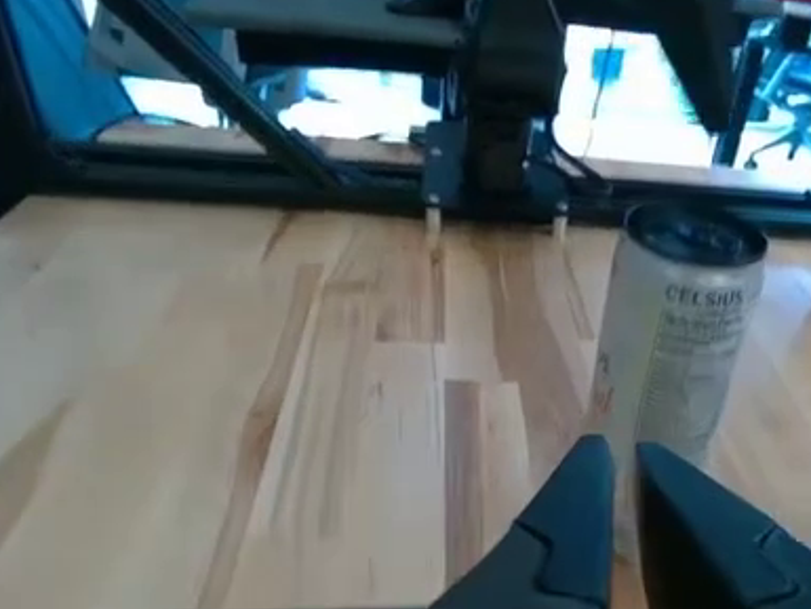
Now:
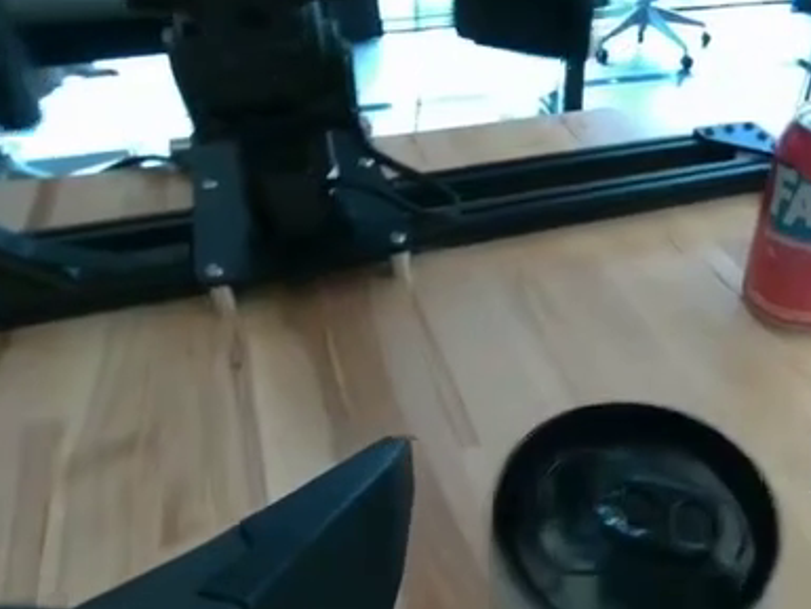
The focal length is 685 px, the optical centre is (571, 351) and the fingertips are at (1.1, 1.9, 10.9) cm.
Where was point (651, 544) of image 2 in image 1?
[700, 240]
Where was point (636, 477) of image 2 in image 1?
[698, 225]
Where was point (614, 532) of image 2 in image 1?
[682, 235]
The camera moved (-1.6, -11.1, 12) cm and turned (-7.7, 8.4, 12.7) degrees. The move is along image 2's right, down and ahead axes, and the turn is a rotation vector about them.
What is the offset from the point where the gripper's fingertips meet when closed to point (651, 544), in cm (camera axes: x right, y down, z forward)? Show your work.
In image 1: (700, 240)
Lens distortion: small
Corrected for the turn = (700, 240) rotated by (7.7, -8.4, -12.7) degrees = (563, 130)
Disparity in y = 130 - 544 = -414 px
Pixels from centre = 130 - 351 = -221 px
Depth = (focal length × move down - pixels from centre × move ahead) / disparity = (685 × (-11.1) - (-221) × 12) / (-414) = (-7603.5 - (-2652)) / (-414) = -4951.5 / (-414) = 12.0 cm
Right of the camera = (x - centre x) × depth / focal length = (651 - 571) × 12.0 / 685 = 1.4 cm
Down from the camera = (y - centre y) × depth / focal length = (544 - 351) × 12.0 / 685 = 3.4 cm
Offset = (right, down, depth) - fingertips = (1.4, 3.4, 12.0) - (1.1, 1.9, 10.9) = (0.3, 1.5, 1.1) cm
If I closed now, would that point be between the fingertips? no
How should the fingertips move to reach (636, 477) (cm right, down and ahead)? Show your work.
In image 1: (698, 225)
Lens distortion: small
Corrected for the turn = (698, 225) rotated by (7.7, -8.4, -12.7) degrees = (558, 115)
Disparity in y = 115 - 477 = -362 px
Pixels from centre = 115 - 351 = -236 px
Depth = (focal length × move down - pixels from centre × move ahead) / disparity = (685 × (-11.1) - (-236) × 12) / (-362) = (-7603.5 - (-2832)) / (-362) = -4771.5 / (-362) = 13.2 cm
Right of the camera = (x - centre x) × depth / focal length = (636 - 571) × 13.2 / 685 = 1.3 cm
Down from the camera = (y - centre y) × depth / focal length = (477 - 351) × 13.2 / 685 = 2.4 cm
Offset = (right, down, depth) - fingertips = (1.3, 2.4, 13.2) - (1.1, 1.9, 10.9) = (0.2, 0.5, 2.3) cm
If I closed now, would that point be between the fingertips? no
